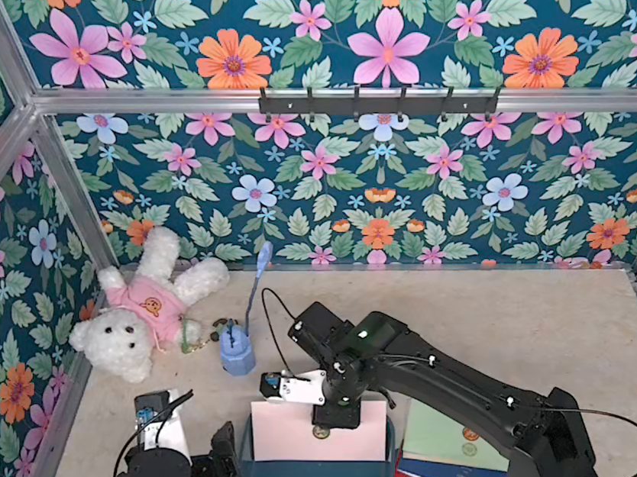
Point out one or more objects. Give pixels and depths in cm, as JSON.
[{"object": "white teddy bear pink shirt", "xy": [144, 314], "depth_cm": 104.2}, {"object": "metal hook rail", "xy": [402, 104], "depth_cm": 93.2}]
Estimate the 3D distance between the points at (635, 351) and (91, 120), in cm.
110.3
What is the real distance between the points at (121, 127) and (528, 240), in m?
0.843
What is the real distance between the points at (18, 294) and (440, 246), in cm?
81.7
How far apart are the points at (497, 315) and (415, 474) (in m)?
0.399
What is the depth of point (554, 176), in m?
1.092
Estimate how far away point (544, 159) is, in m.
1.061
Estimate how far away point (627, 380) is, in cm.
104.8
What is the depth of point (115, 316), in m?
1.011
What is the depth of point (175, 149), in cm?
103.5
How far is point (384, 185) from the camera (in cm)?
110.4
